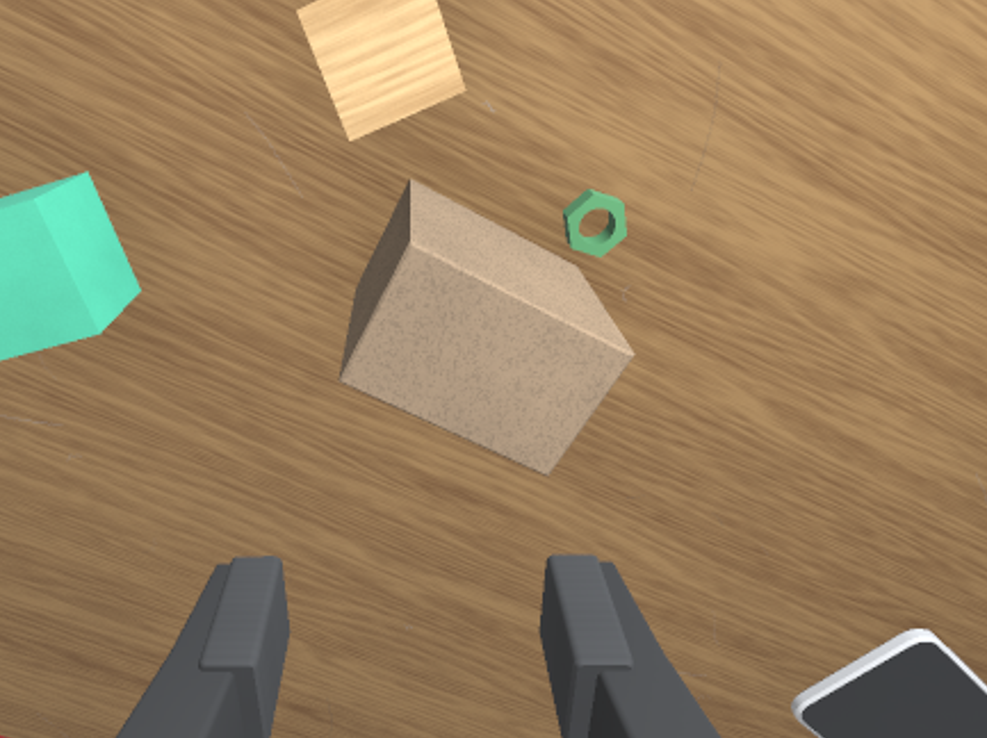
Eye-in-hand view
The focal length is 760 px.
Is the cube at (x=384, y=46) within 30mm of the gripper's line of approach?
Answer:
no
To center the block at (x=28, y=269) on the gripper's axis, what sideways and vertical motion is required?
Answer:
left: 120mm and up: 0mm
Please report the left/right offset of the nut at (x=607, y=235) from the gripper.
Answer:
right: 69mm
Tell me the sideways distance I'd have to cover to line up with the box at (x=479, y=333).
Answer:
right: 19mm
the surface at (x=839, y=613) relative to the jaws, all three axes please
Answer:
right: 205mm, down: 177mm and forward: 197mm
